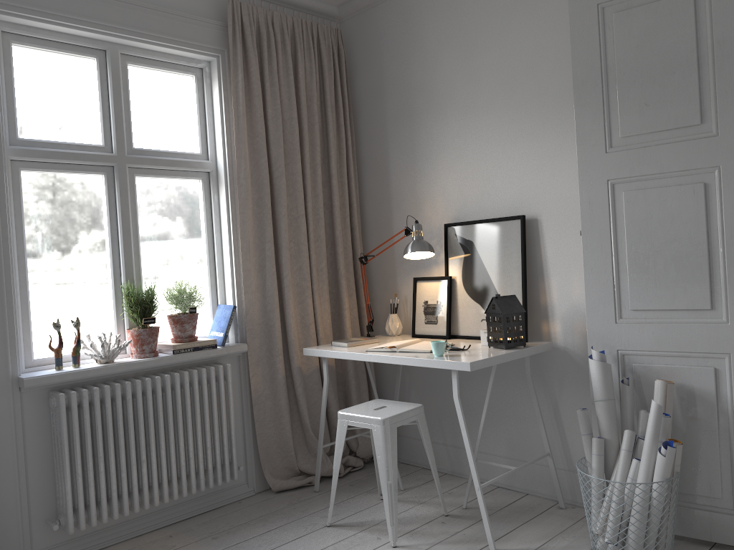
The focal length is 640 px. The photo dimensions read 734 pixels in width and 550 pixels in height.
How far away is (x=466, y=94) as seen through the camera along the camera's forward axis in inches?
131

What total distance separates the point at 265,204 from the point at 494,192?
121cm

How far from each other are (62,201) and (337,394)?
5.78 feet

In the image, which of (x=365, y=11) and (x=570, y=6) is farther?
(x=365, y=11)

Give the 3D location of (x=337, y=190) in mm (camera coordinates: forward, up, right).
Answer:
(3731, 481, -175)

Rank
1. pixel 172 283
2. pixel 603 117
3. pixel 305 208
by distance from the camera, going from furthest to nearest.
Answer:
1. pixel 305 208
2. pixel 172 283
3. pixel 603 117

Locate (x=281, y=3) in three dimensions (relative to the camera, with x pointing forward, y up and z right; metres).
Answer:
(3.68, 1.56, -0.50)

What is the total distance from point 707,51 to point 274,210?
2.15 meters

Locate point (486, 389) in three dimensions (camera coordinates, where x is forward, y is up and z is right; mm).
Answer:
(3350, -614, 629)

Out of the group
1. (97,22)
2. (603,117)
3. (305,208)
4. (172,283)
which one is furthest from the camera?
(305,208)

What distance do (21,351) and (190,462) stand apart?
3.01ft

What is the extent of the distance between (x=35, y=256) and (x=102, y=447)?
0.90 m

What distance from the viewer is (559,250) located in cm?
300

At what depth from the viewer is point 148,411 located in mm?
2925

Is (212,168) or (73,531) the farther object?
(212,168)

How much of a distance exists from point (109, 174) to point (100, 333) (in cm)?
77

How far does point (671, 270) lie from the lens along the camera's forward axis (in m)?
2.54

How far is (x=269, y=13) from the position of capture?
11.6ft

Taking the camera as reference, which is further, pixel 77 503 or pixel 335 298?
pixel 335 298

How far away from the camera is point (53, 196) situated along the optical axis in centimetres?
291

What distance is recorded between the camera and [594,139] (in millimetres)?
2695

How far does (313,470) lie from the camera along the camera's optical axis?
3509 mm

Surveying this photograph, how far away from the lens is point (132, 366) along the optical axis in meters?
2.92
